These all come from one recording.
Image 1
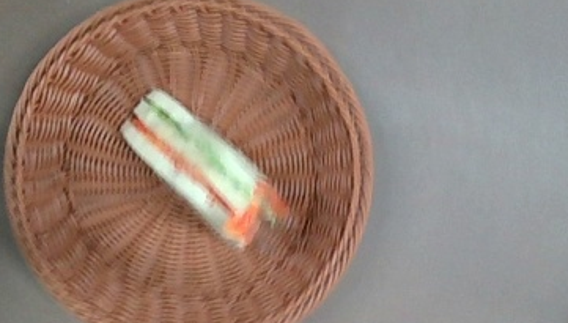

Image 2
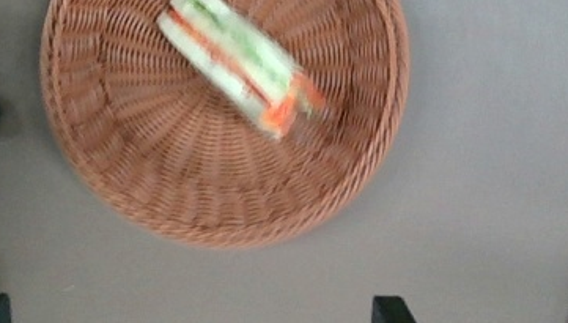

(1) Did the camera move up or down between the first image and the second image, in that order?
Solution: Down
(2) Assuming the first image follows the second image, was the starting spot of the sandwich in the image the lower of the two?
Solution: No
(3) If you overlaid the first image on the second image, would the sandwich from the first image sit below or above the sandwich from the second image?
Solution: Below
